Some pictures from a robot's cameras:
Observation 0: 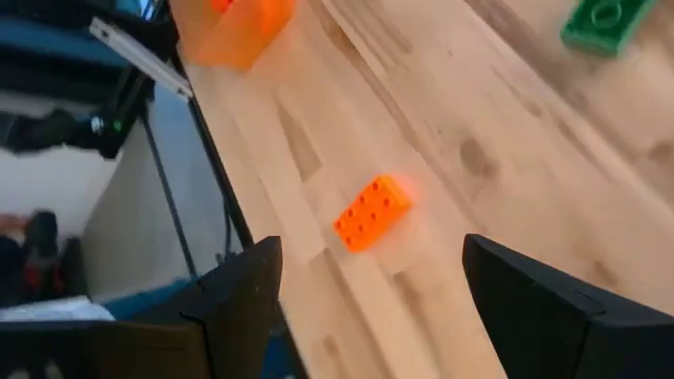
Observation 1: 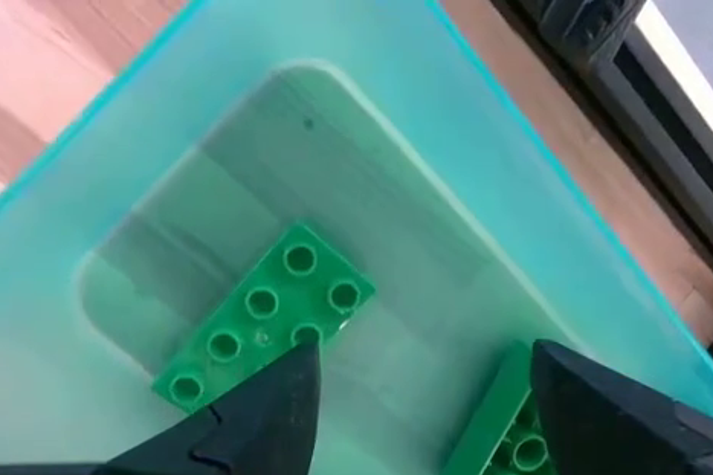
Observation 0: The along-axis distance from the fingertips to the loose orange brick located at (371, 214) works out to 6.2 inches.
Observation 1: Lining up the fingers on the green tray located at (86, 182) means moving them 3.9 inches left and 1.2 inches up.
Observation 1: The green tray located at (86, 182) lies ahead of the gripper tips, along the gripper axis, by 1.9 inches.
